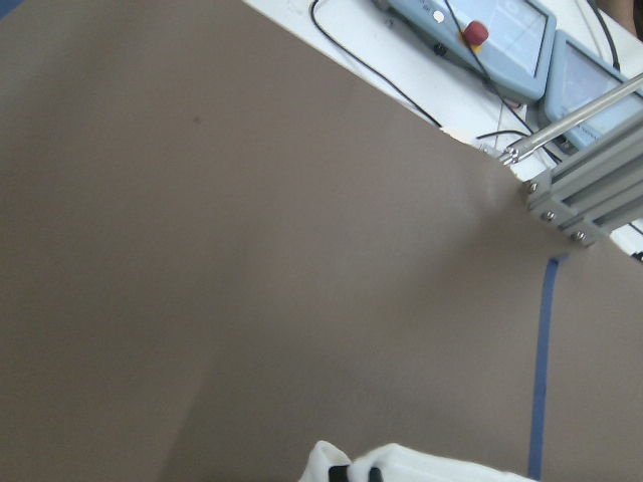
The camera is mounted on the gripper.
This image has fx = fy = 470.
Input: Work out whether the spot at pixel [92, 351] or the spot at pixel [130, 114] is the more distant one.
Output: the spot at pixel [130, 114]
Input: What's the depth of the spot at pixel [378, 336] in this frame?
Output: 27.3 cm
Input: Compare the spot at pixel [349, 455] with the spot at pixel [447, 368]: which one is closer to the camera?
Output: the spot at pixel [349, 455]
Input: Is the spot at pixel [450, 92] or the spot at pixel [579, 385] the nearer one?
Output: the spot at pixel [579, 385]
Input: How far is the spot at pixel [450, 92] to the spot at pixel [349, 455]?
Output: 48.2 cm
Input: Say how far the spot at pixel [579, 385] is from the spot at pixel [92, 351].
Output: 30.7 cm
